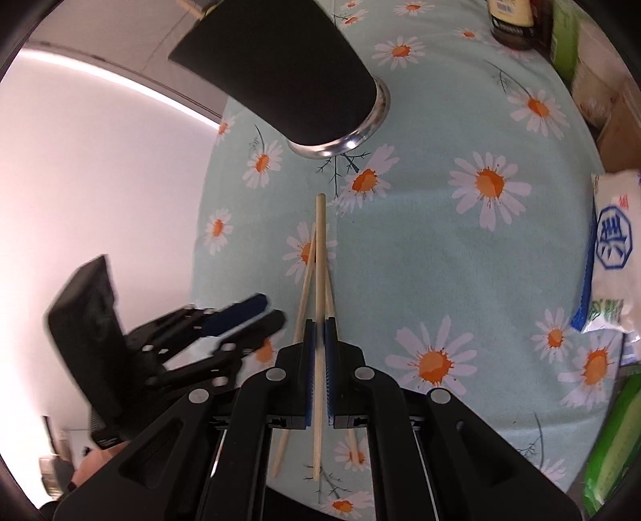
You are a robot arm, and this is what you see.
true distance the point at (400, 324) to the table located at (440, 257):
5.4 cm
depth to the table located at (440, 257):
15.2 cm
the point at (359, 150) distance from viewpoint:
19.6 cm
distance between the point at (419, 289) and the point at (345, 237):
7.1 cm
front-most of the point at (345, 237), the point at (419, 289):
The point at (419, 289)
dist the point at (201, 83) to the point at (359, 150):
144.7 cm
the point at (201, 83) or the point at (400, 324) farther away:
The point at (201, 83)
